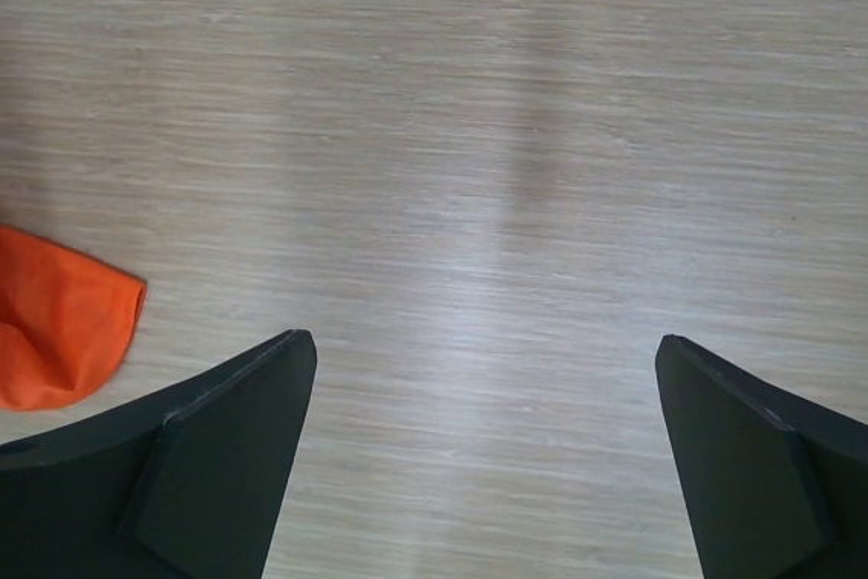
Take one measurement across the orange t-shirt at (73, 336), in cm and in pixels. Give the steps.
Actual size ≈ 10.3 cm
Edges: (73, 250), (73, 403)
Size in the image = 403 − 250 = 153 px
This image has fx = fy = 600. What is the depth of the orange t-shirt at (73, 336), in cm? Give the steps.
Distance = focal length × actual size ÷ size in the image = 600 × 10.3 ÷ 153 = 40.4 cm
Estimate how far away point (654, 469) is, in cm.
38.3
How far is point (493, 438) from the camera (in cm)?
39.1
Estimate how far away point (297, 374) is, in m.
0.138
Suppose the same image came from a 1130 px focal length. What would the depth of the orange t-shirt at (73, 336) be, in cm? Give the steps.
Distance = focal length × actual size ÷ size in the image = 1130 × 10.3 ÷ 153 = 76.1 cm
